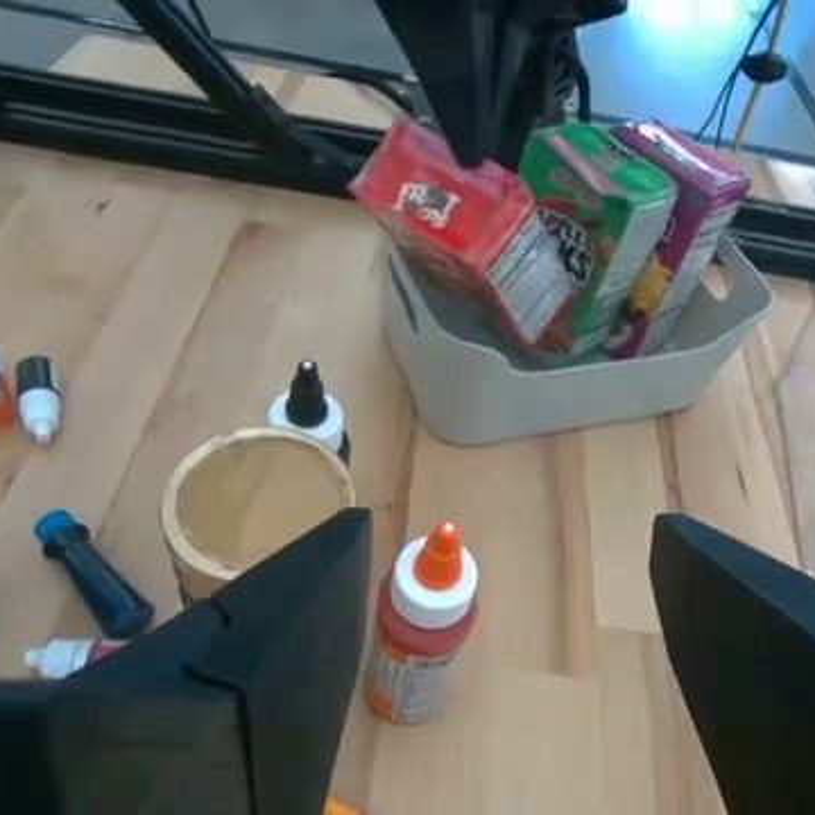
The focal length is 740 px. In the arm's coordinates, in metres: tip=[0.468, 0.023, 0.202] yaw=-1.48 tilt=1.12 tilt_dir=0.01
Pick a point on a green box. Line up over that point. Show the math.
Green box: pixel (601, 207)
Going straight down, the gripper lands: below the image
Error right in the image ≈ 0.075 m
Error up in the image ≈ 0.261 m
Image right, in the arm's axes = (cos(yaw), sin(yaw)) = (cos(-1.48), sin(-1.48)) = (0.091, -0.996)
Image up, in the arm's axes = (-sin(yaw), cos(yaw)) = (0.996, 0.091)
Move = error right × image right + error up × image up = 0.075 × (0.091, -0.996) + 0.261 × (0.996, 0.091) = (0.267, -0.051) m
Goal = tip + move = (0.468, 0.023) + (0.267, -0.051) = (0.735, -0.028) m
Distance to move = √(0.267² + (-0.051)²) = 0.272 m
Already lined up (within 0.02 m)? 0.272 ≥ 0.02, so no
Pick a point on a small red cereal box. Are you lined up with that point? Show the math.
Small red cereal box: pixel (447, 216)
Going straight down, the gripper lands: below the image
Error right in the image ≈ -0.003 m
Error up in the image ≈ 0.216 m
Image right, in the arm's axes = (cos(yaw), sin(yaw)) = (cos(-1.48), sin(-1.48)) = (0.091, -0.996)
Image up, in the arm's axes = (-sin(yaw), cos(yaw)) = (0.996, 0.091)
Move = error right × image right + error up × image up = -0.003 × (0.091, -0.996) + 0.216 × (0.996, 0.091) = (0.215, 0.023) m
Goal = tip + move = (0.468, 0.023) + (0.215, 0.023) = (0.683, 0.046) m
Distance to move = √(0.215² + 0.023²) = 0.216 m
Lined up (within 0.02 m)? 0.216 ≥ 0.02, so no
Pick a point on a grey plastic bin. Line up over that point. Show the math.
Grey plastic bin: pixel (646, 383)
Going straight down, the gripper lands: below the image
Error right in the image ≈ 0.120 m
Error up in the image ≈ 0.225 m
Image right, in the arm's axes = (cos(yaw), sin(yaw)) = (cos(-1.48), sin(-1.48)) = (0.091, -0.996)
Image up, in the arm's axes = (-sin(yaw), cos(yaw)) = (0.996, 0.091)
Move = error right × image right + error up × image up = 0.120 × (0.091, -0.996) + 0.225 × (0.996, 0.091) = (0.235, -0.099) m
Goal = tip + move = (0.468, 0.023) + (0.235, -0.099) = (0.703, -0.076) m
Distance to move = √(0.235² + (-0.099)²) = 0.255 m
Already lined up (within 0.02 m)? 0.255 ≥ 0.02, so no
